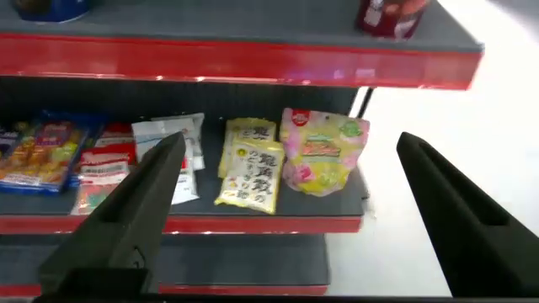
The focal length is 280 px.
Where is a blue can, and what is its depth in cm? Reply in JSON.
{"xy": [55, 13], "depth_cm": 27.0}
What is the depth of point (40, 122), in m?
0.703
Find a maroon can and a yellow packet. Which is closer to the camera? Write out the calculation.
Maroon can: at (388, 17), depth ~ 27.6 cm
Yellow packet: at (249, 188), depth ~ 64.1 cm
Compare the depths: 27.6 < 64.1
Closer: maroon can
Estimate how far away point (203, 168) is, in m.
0.684
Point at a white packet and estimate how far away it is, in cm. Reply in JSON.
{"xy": [194, 135], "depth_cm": 69.8}
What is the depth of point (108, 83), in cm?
68.3
